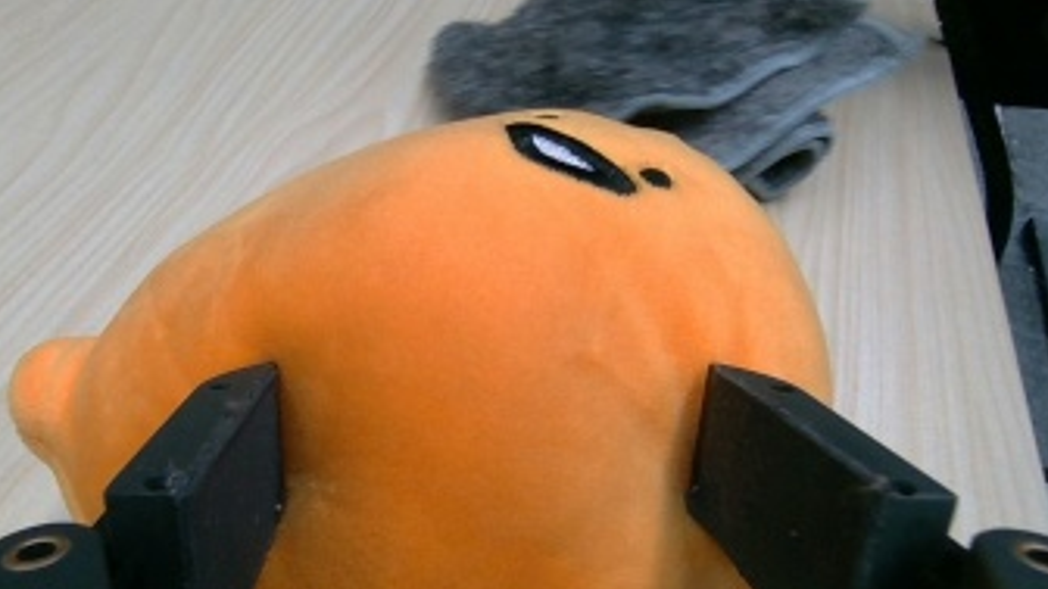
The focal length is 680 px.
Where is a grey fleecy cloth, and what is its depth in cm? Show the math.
Position in the image: (718, 67)
Edge pixels: (438, 95), (840, 95)
Apparent size = 840 - 438 = 402 px
True size ~ 14.5 cm
Distance = focal length * true size / apparent size = 680 * 14.5 / 402 = 24.5 cm
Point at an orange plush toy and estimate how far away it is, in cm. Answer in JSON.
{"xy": [497, 282], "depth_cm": 8.6}
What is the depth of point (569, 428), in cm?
8.6
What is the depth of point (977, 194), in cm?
25.9
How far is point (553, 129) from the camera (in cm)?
10.1
